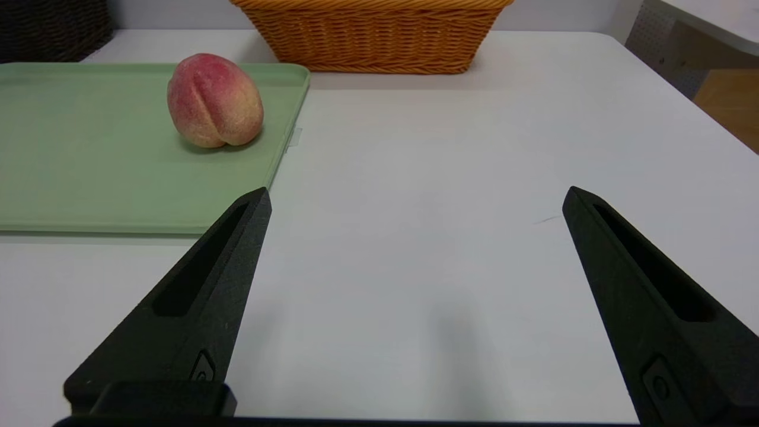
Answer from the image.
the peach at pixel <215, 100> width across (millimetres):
71
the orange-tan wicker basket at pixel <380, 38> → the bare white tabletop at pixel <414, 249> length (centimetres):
27.0
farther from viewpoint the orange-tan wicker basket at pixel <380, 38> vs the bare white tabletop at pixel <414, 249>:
orange-tan wicker basket
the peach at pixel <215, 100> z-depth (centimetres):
28.9
